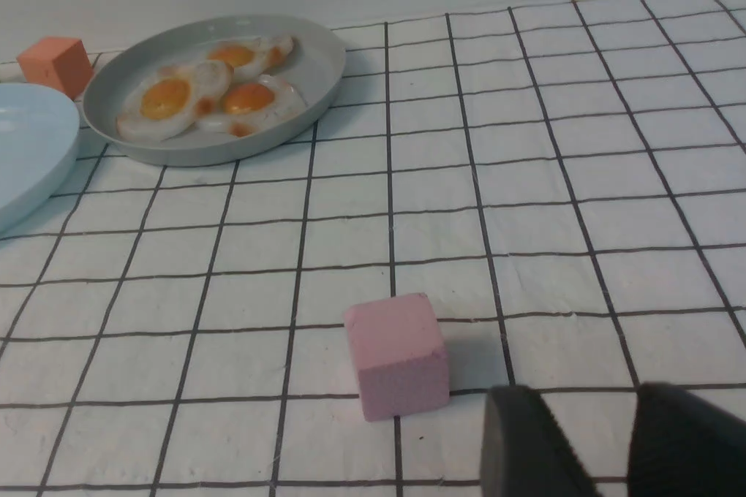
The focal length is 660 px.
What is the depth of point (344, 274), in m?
0.335
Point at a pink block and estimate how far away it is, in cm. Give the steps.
Location: (396, 354)
Opposite edges: (387, 298), (412, 413)
Apparent span = sqrt((412 - 387)^2 + (413 - 298)^2) = 118 px
Physical span: about 4.7 cm
Distance from the camera = focal length * physical span / apparent span = 660 * 4.7 / 118 = 26.3 cm
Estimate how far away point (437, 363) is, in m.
0.247
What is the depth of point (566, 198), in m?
0.349
